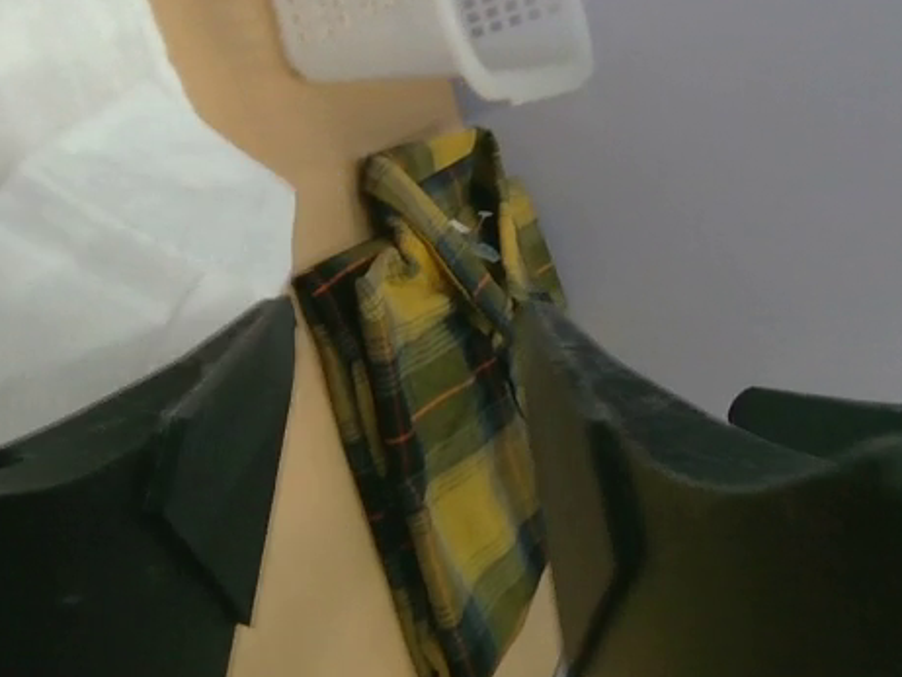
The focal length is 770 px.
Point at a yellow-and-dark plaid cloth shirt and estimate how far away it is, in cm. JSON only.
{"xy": [407, 311], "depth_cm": 38.0}
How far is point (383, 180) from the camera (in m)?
0.414
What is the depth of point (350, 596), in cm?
34.1
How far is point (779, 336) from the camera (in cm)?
56.6
